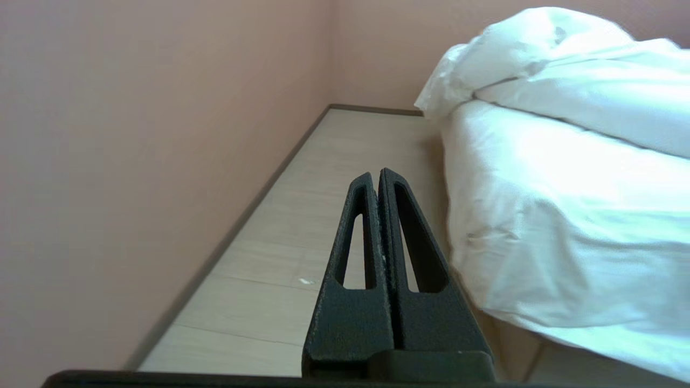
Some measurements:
Camera-to-small white scrap at column 307, row 282 range in millimeters? 1074
What's the as-the-crow-flies distance from the duvet at column 571, row 69 to the small white scrap at column 307, row 282 in millimeters? 855
Which is the far one, the duvet at column 571, row 69 or pixel column 184, row 214? pixel column 184, row 214
I want to know how far pixel column 595, row 25 is from the camera. [millimeters] 761
How much distance separates the camera from pixel column 592, row 154 in millimeters? 578
Work out how far pixel column 373, row 62 is from the camera's viewpoint. [millimeters] 2486
Camera-to-pixel column 163, row 63 range in millimeters? 781
Which of pixel column 78, row 81 and pixel column 197, row 348 is the camera farther from? pixel column 197, row 348
